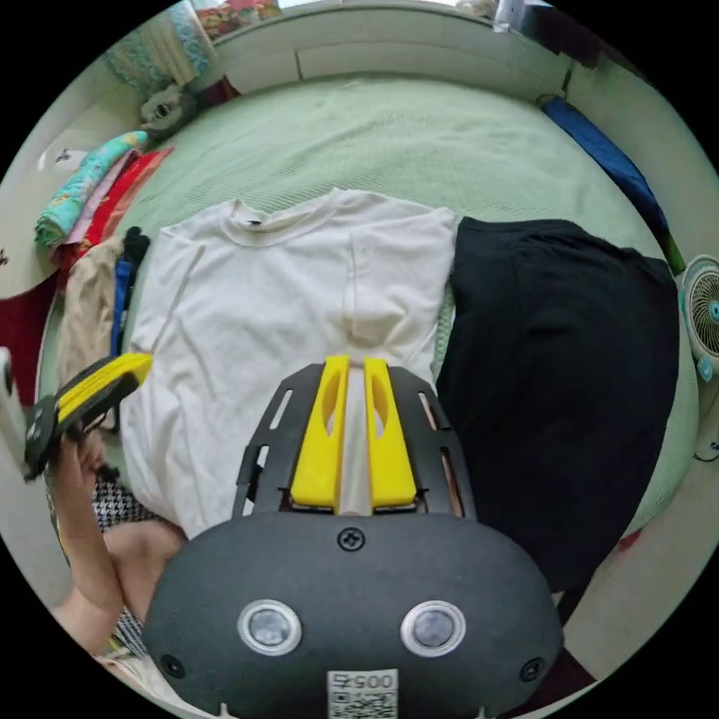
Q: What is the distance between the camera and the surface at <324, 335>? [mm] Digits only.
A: 226
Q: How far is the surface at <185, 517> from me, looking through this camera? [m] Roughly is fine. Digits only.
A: 0.20
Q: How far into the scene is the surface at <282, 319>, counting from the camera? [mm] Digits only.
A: 236
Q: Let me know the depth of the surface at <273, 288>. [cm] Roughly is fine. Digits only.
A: 24
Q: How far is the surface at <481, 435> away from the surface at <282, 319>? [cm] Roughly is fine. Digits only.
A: 22
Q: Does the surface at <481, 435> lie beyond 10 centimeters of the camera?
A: yes
